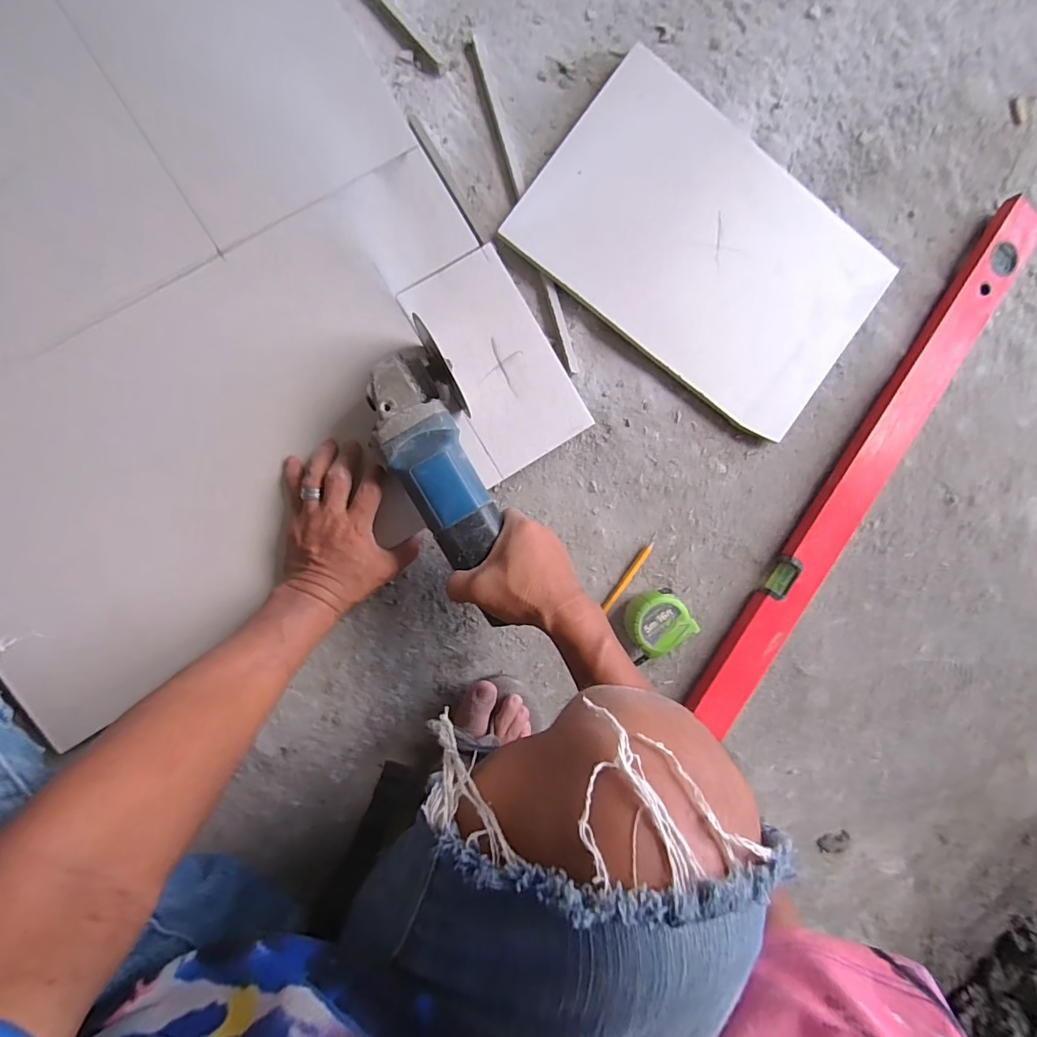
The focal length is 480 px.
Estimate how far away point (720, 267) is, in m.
0.513
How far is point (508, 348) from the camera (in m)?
0.481
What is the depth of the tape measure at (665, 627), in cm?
52.3
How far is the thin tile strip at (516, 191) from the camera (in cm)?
50.7
